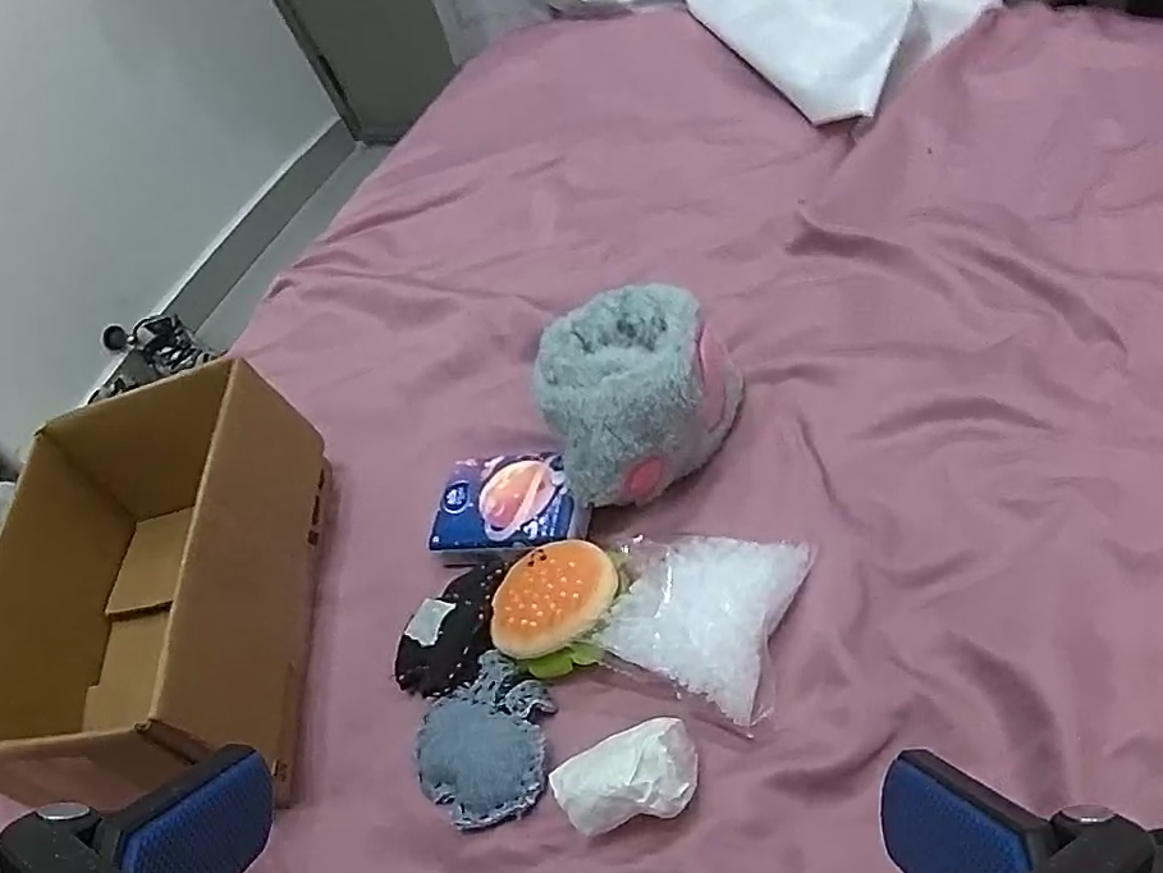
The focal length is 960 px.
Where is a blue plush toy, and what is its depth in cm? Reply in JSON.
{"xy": [636, 387], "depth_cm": 35.8}
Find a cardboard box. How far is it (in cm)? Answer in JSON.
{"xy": [146, 595], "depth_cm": 47.7}
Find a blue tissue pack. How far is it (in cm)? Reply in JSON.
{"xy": [508, 503], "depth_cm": 40.3}
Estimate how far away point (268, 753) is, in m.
0.37
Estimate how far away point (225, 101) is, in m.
1.46
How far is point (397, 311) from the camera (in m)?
0.54
